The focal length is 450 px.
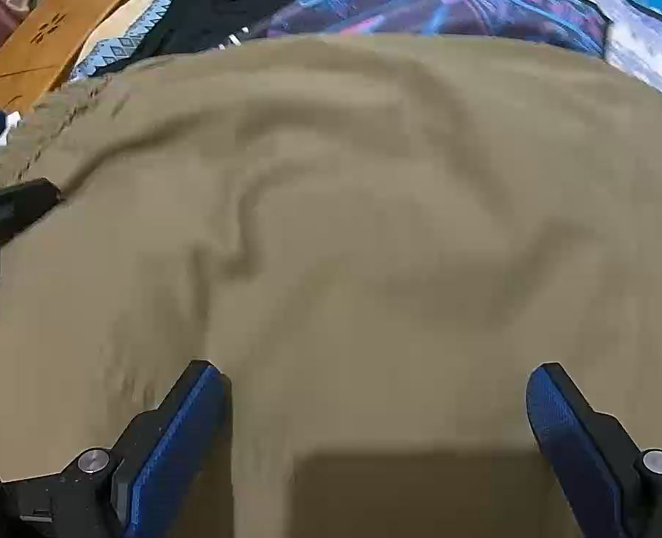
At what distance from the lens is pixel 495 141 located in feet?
0.499

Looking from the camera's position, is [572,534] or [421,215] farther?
[421,215]

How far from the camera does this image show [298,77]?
173 mm

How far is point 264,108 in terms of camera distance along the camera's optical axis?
166 mm

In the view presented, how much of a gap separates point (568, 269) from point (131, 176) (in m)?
0.160

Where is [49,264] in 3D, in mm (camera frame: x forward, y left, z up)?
(144, 105, 1)

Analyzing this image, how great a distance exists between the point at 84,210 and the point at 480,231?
14.5 centimetres

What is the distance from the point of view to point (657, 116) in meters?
0.178

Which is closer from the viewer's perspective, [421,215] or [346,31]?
[421,215]

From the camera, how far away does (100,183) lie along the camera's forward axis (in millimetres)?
162

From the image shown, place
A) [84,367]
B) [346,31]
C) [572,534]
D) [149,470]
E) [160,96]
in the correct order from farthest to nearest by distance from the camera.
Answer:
[346,31] > [160,96] > [84,367] > [572,534] > [149,470]

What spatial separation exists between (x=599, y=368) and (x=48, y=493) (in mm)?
145

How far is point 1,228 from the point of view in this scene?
0.478 feet

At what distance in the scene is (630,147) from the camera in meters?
0.163

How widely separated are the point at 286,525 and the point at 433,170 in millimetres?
119

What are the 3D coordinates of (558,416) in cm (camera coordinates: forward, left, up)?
(8.7, -5.0, -3.3)

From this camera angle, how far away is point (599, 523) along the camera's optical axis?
0.198ft

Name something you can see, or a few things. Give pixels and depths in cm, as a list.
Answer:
- pants [386, 209]: 14.1 cm
